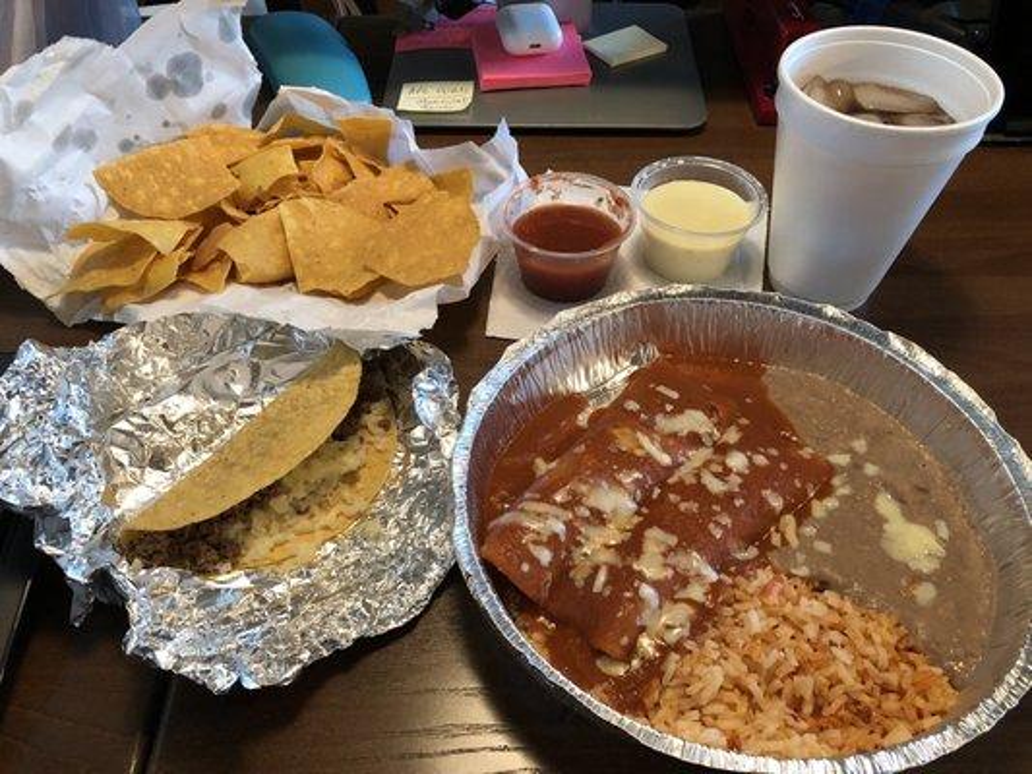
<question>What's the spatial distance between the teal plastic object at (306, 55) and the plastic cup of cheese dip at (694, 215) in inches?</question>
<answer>10.2 in</answer>
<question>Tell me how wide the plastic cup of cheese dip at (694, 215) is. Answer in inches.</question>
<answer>2.7 in</answer>
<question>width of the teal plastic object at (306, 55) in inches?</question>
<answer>2.0 in</answer>
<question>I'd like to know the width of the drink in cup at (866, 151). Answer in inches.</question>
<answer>3.4 in</answer>
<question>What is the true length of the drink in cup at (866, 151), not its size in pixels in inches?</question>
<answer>5.3 in</answer>
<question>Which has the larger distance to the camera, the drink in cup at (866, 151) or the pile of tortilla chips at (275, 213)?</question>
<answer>the pile of tortilla chips</answer>
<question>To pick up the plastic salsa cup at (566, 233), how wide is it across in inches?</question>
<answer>2.6 in</answer>
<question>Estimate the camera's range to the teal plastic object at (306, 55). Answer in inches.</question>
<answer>32.0 in</answer>
